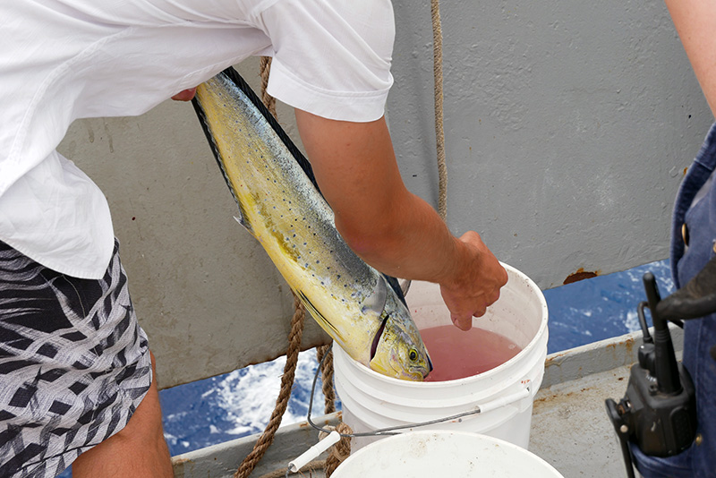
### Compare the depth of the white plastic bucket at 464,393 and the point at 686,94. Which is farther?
The point at 686,94.

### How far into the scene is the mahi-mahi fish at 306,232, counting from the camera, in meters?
1.419 meters.

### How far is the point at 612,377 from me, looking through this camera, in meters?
2.016 meters.

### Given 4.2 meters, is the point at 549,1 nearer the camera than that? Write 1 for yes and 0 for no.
1

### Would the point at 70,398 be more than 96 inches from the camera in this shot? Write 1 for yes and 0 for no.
0

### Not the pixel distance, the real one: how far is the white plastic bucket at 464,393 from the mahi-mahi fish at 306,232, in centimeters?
32.1 centimeters.

